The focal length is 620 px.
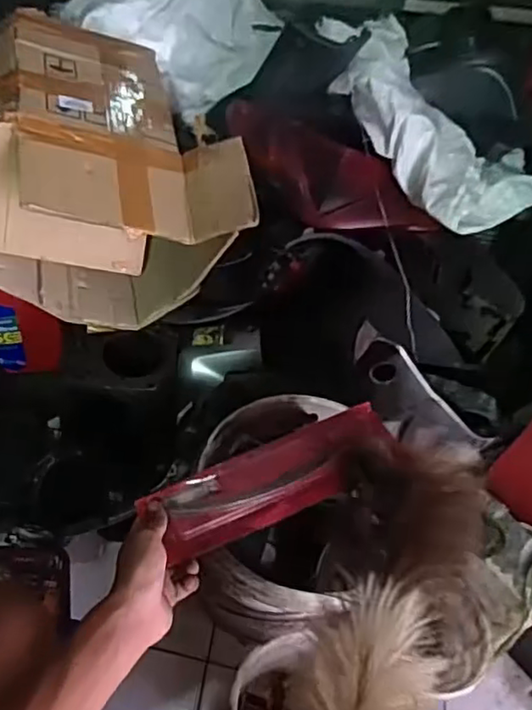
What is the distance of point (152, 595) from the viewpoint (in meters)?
0.489

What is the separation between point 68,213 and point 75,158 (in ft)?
0.388

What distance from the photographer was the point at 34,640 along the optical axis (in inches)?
17.65

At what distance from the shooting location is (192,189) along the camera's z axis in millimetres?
918

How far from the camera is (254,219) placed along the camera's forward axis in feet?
2.802

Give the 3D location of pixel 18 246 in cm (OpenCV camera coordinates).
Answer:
(-35.9, -14.8, 85.5)

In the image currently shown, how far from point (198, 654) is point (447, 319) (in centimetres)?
81.3

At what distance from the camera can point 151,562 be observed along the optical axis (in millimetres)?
513

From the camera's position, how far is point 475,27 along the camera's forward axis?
4.440 ft

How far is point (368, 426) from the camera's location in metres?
0.656

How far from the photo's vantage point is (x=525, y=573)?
0.991 metres

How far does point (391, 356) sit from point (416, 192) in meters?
0.329

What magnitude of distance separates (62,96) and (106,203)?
0.734ft

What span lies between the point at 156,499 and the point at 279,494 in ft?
0.406

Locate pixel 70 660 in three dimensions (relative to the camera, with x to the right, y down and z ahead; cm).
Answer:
(-14.8, 23.3, 42.1)

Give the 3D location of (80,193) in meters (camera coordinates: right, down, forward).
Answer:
(-0.242, -0.196, 0.782)

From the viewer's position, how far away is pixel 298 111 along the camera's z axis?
1115 millimetres
